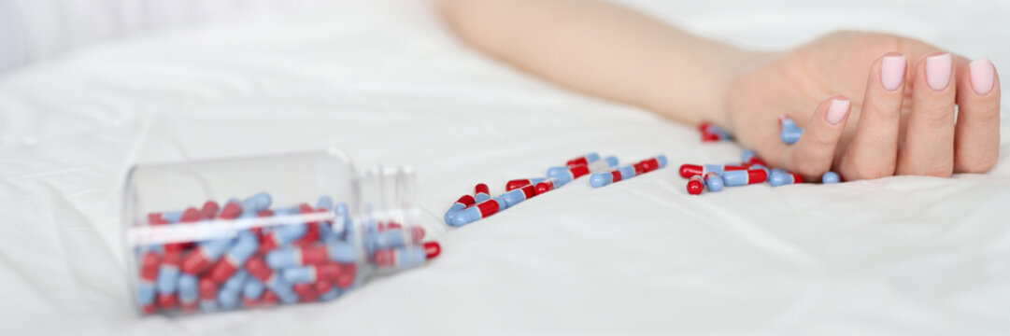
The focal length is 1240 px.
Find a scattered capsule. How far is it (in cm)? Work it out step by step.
Position in the image: (407, 256)
Edge pixels: (376, 261), (440, 250)
Apparent size = sqrt((440 - 376)**2 + (261 - 250)**2) = 65 px
True size ~ 1.8 cm
Depth = focal length * true size / apparent size = 1240 * 1.8 / 65 = 34.3 cm
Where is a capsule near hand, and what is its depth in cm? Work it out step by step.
Position in the image: (707, 169)
Edge pixels: (680, 171), (746, 168)
Apparent size = sqrt((746 - 680)**2 + (171 - 168)**2) = 66 px
True size ~ 2.2 cm
Depth = focal length * true size / apparent size = 1240 * 2.2 / 66 = 41.3 cm
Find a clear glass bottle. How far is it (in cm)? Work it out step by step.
Position in the image: (264, 231)
Edge pixels: (128, 240), (425, 219)
Apparent size = sqrt((425 - 128)**2 + (240 - 219)**2) = 298 px
True size ~ 8.0 cm
Depth = focal length * true size / apparent size = 1240 * 8.0 / 298 = 33.3 cm
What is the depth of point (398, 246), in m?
0.341
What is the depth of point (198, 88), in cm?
55.4
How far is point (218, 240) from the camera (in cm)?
32.4
